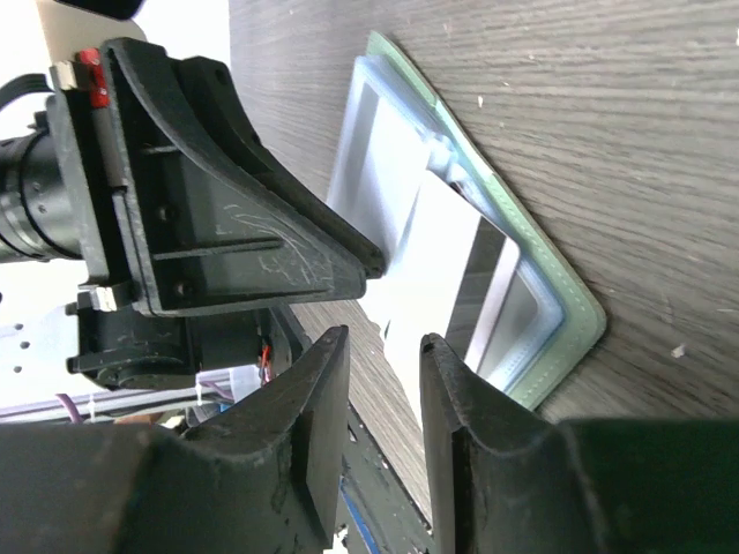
Is point x=356, y=392 more remote from the camera than point x=95, y=221?
A) Yes
B) No
A
Estimate how far point x=151, y=201 lies from point x=356, y=392 in the physical scene.
A) 102 mm
B) 153 mm
B
Report the depth value at point x=61, y=36.
A) 51 mm
B) 98 mm
C) 189 mm
C
